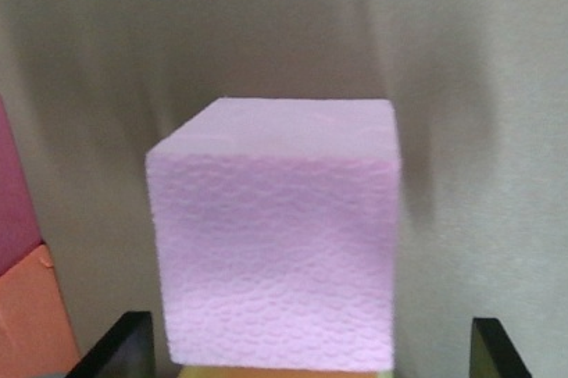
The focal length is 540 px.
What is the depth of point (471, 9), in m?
0.17
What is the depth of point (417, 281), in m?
0.20
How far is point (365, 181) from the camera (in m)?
0.12
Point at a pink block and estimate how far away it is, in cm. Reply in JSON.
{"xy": [274, 193], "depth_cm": 12.1}
